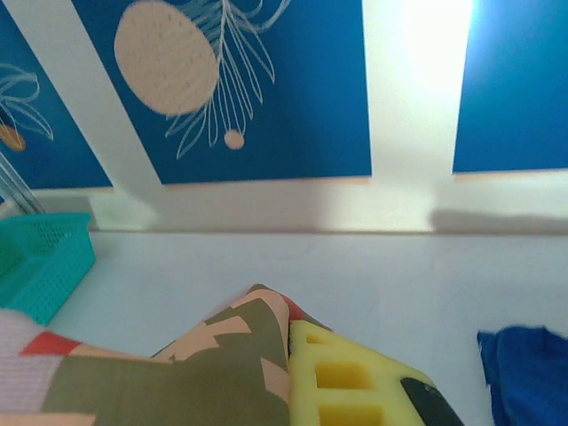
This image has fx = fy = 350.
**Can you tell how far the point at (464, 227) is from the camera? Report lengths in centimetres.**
60.9 cm

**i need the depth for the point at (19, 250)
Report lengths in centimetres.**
79.6 cm

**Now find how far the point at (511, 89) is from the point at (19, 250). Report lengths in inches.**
39.4 in

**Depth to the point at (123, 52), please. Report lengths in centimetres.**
54.2 cm

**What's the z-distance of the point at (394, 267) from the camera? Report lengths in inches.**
23.1 in

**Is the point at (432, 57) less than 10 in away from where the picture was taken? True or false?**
false

